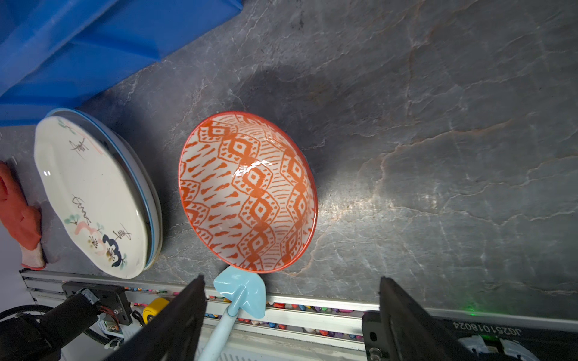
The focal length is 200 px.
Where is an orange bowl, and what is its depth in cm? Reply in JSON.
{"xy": [245, 177], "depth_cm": 19.7}
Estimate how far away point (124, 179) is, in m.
0.202
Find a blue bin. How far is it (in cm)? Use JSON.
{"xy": [103, 47], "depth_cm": 15.1}
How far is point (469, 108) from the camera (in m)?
0.138
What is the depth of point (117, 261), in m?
0.279
